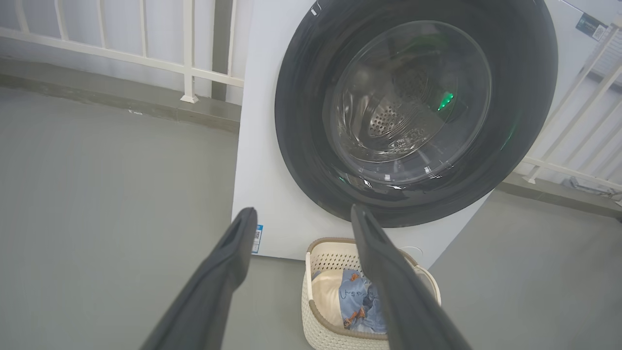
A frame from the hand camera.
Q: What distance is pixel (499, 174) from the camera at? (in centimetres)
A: 47.0
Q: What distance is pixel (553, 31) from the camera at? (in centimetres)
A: 35.2
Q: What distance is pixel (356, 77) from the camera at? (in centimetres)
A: 42.2
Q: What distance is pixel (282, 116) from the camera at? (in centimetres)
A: 39.8
